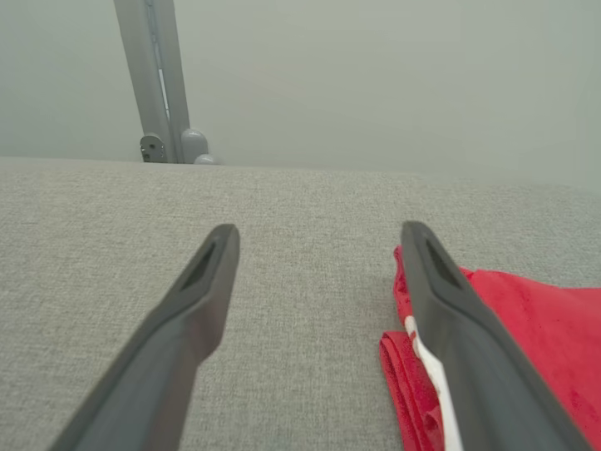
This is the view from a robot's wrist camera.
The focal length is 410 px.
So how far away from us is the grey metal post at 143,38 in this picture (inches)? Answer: 19.5 inches
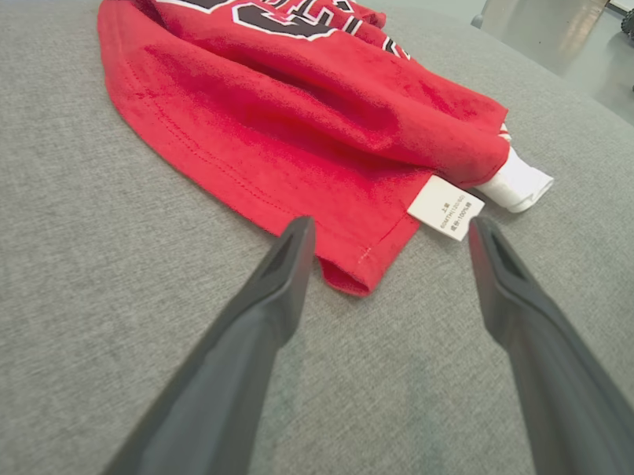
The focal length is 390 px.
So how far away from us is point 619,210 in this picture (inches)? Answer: 8.7 inches
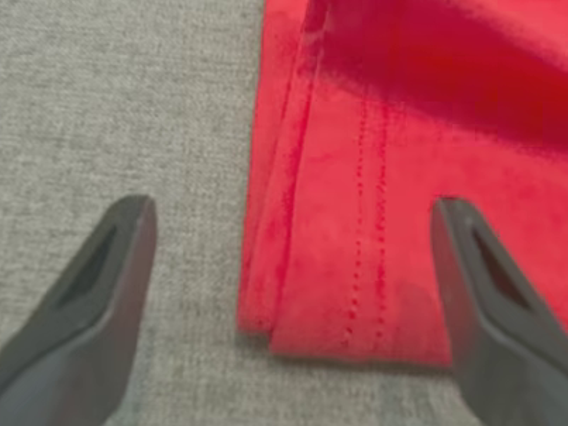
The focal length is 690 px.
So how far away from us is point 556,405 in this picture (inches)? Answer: 3.0 inches
